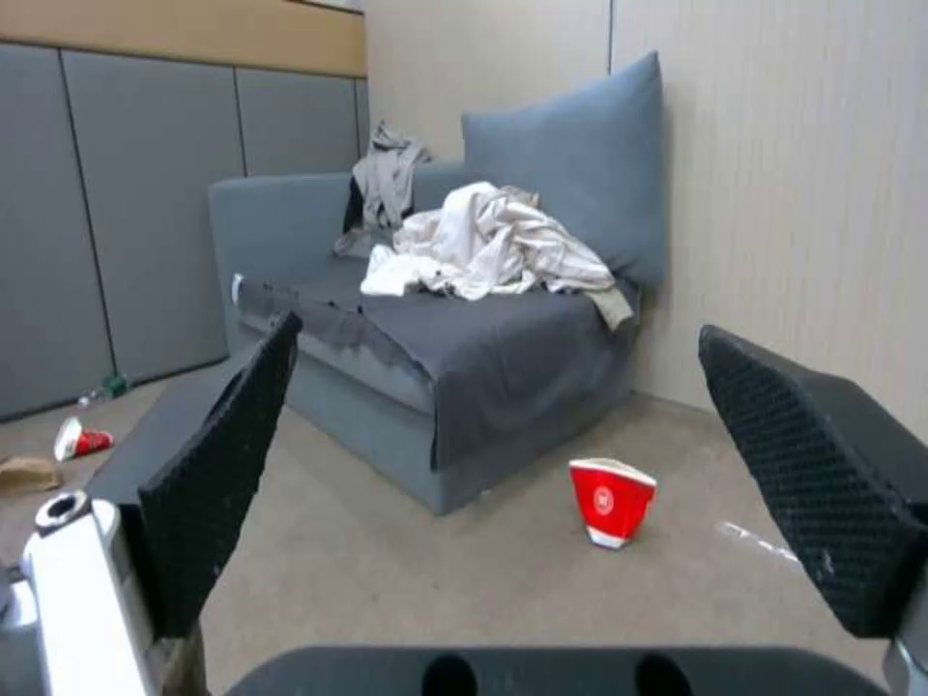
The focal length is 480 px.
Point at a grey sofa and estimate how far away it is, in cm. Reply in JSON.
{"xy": [435, 366], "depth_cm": 83.5}
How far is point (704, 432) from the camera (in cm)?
116.9
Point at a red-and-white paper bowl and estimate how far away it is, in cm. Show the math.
Position in the image: (611, 500)
Opposite edges: (578, 508), (657, 488)
Size in the image = √((657 - 578)² + (508 - 488)²) = 81 px
Real size ≈ 13.9 cm
Depth = focal length × real size / size in the image = 480 × 13.9 / 81 = 82.4 cm
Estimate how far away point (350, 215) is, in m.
1.981
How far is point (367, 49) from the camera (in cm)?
210.9
